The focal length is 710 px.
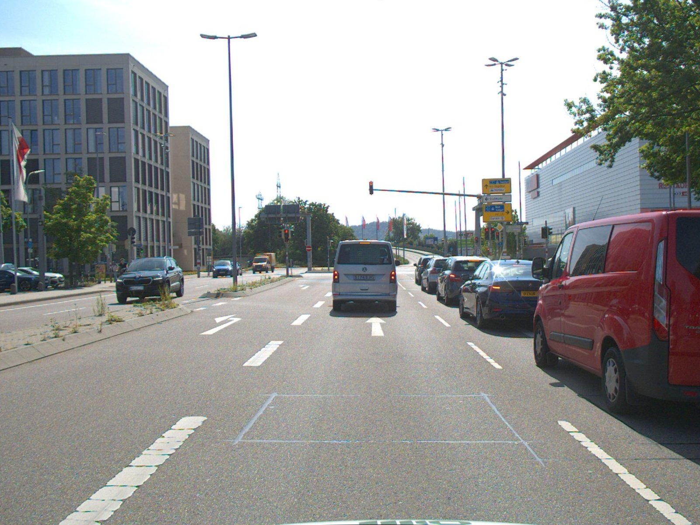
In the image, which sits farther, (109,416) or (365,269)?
(365,269)

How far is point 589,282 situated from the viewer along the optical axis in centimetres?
789

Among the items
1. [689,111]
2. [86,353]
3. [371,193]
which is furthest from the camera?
[371,193]

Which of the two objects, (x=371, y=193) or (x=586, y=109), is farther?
(x=371, y=193)

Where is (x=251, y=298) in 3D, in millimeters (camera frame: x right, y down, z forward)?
(-3659, 1274, 26392)

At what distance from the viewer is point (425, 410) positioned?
7.05 meters

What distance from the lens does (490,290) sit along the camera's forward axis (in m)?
14.9

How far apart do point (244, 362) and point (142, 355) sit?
5.94 feet

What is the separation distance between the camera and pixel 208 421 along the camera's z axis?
663cm

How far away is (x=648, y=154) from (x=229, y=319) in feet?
95.3

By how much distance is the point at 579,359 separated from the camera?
8390mm

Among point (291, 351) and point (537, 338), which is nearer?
point (537, 338)

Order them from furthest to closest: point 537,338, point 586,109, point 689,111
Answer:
point 586,109
point 689,111
point 537,338

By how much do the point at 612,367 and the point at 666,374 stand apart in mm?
777

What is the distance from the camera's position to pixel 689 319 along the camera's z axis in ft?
21.0

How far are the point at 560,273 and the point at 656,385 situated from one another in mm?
2891

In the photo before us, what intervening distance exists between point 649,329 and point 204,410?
432 centimetres

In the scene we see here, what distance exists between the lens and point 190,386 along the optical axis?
823cm

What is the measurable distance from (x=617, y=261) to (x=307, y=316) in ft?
38.3

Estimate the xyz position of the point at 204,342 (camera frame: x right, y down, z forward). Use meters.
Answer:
(-2.58, 1.35, 12.60)

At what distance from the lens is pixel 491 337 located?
1339 cm

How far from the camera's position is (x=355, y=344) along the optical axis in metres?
12.3

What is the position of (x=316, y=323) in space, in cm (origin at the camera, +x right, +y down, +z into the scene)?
(-78, 134, 1635)
